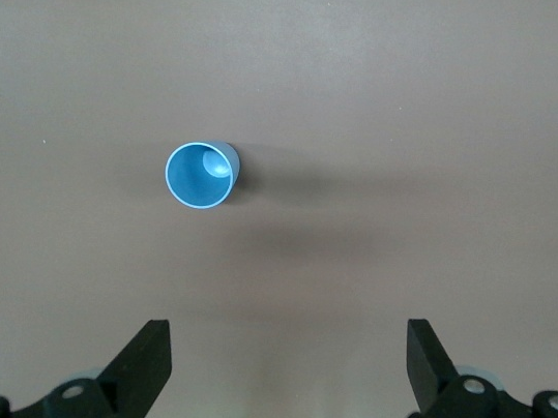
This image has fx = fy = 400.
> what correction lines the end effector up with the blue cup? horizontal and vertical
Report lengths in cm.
14.7 cm to the left / 3.8 cm up
